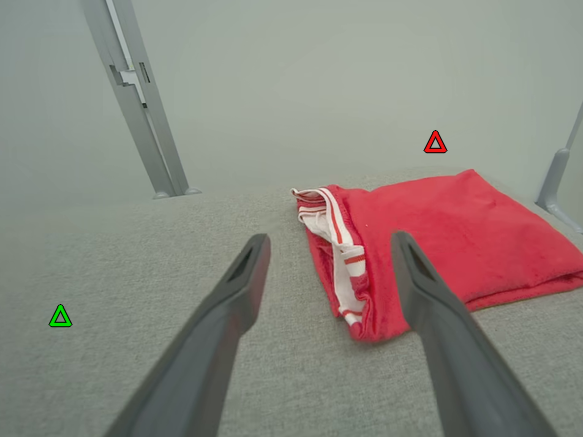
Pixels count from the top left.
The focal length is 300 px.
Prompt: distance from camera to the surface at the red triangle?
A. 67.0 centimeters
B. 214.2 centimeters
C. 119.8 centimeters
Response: A

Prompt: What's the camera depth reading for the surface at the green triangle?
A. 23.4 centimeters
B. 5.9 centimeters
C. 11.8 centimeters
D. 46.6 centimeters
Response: A

